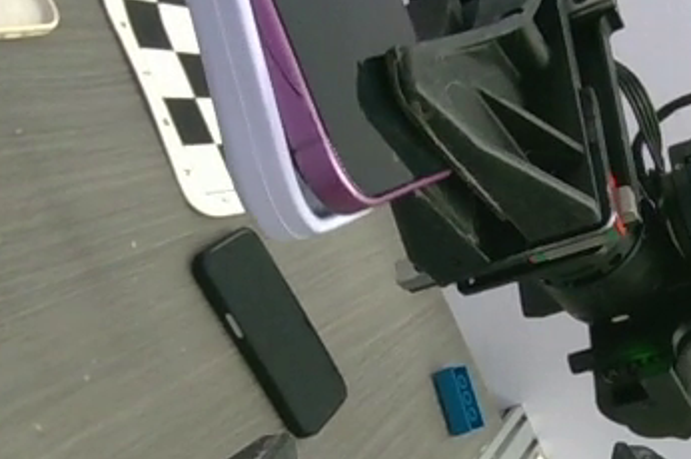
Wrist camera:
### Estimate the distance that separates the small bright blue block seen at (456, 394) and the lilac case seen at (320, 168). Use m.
0.659 m

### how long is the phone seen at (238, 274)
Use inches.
5.9 in

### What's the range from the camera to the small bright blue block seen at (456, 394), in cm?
81.7 cm

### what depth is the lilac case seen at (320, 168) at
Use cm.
16.3 cm

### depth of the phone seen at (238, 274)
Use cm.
60.8 cm

